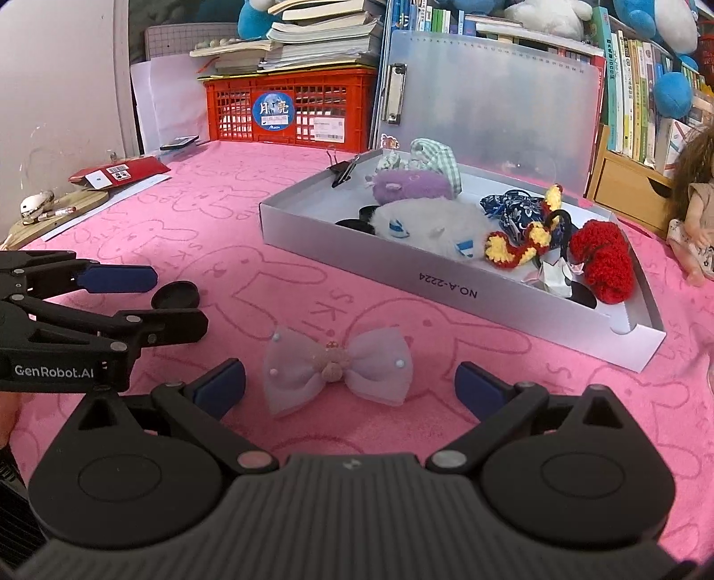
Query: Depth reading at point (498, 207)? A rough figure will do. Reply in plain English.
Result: It's about 302mm away.
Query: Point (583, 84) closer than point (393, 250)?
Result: Nope
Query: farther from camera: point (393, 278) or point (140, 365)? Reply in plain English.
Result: That would be point (393, 278).
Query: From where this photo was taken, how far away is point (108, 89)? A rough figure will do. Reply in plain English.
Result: 393mm or so.
